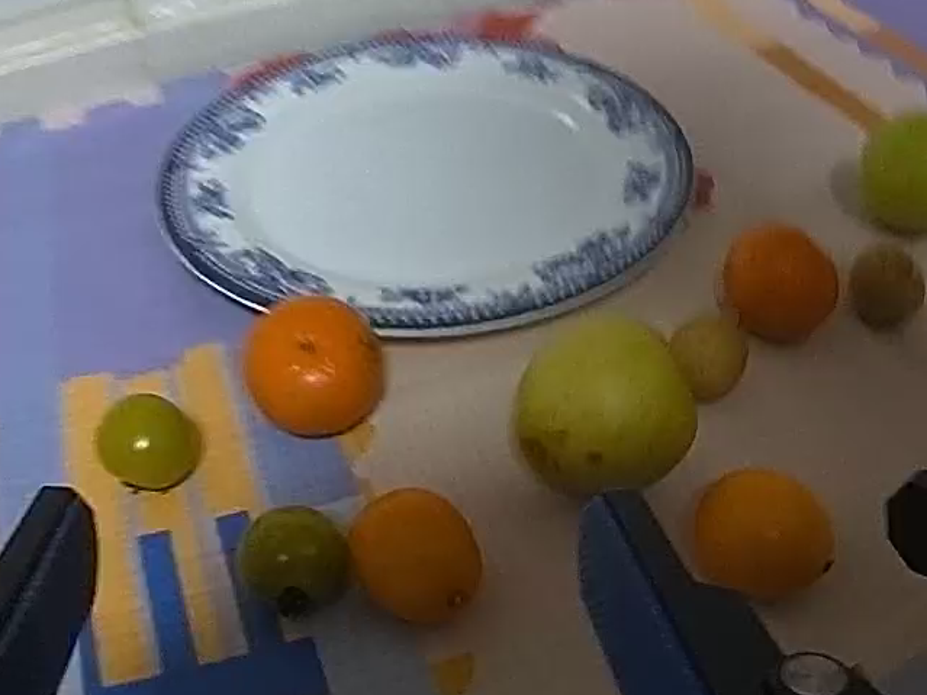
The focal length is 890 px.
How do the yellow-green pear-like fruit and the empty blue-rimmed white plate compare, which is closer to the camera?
The yellow-green pear-like fruit.
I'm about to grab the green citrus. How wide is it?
2.8 cm.
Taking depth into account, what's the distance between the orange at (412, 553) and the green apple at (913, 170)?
24.2 cm.
